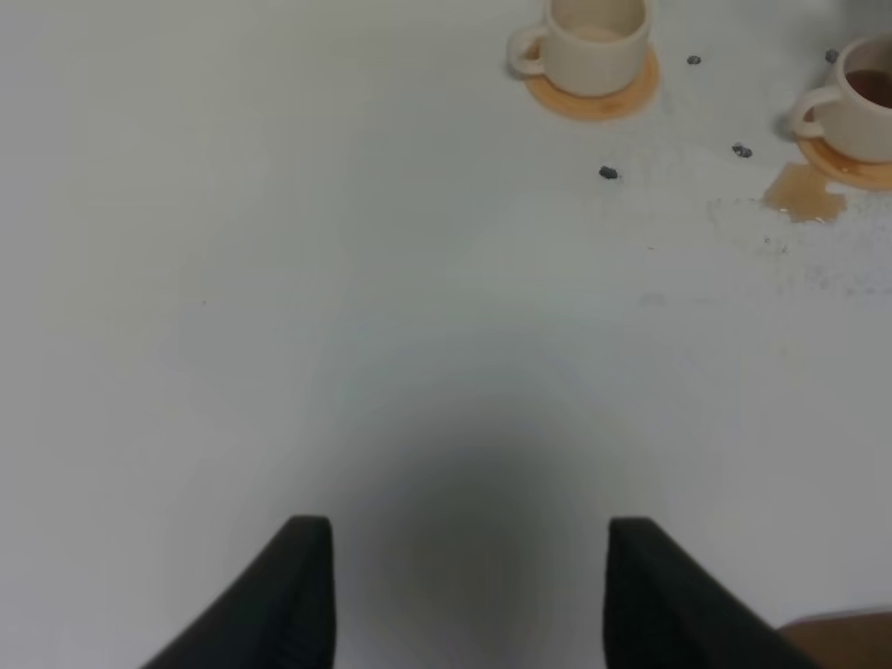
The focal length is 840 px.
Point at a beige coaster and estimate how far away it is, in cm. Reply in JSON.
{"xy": [623, 103], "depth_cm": 45.8}
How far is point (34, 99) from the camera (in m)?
0.464
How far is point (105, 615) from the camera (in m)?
0.326
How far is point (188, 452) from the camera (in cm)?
36.0
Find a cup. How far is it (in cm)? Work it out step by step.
Position in the image: (593, 41)
Endpoints: (508, 48), (647, 48)
Size in pixels = 647 - 508 = 139 px
Physical size ~ 7.4 cm
Distance = focal length * physical size / size in pixels = 840 * 7.4 / 139 = 44.7 cm
